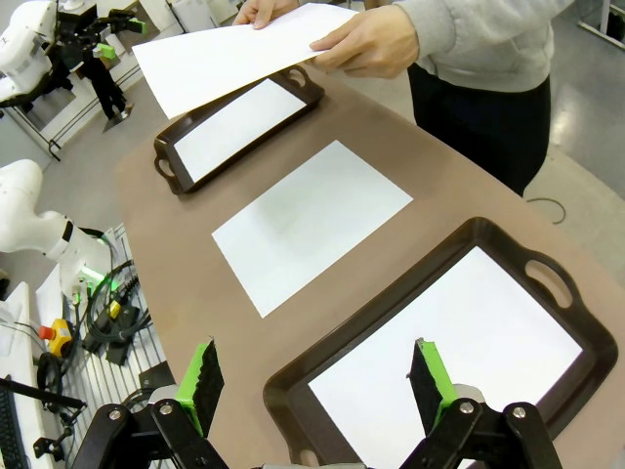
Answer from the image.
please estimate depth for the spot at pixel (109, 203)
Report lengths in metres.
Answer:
Maybe 2.452 metres.
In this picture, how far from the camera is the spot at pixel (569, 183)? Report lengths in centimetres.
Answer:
It's roughly 135.4 centimetres from the lens.
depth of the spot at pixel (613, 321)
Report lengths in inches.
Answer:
13.4 inches.
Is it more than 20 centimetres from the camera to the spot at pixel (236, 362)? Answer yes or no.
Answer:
Yes
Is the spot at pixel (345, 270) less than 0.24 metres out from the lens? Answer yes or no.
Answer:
No
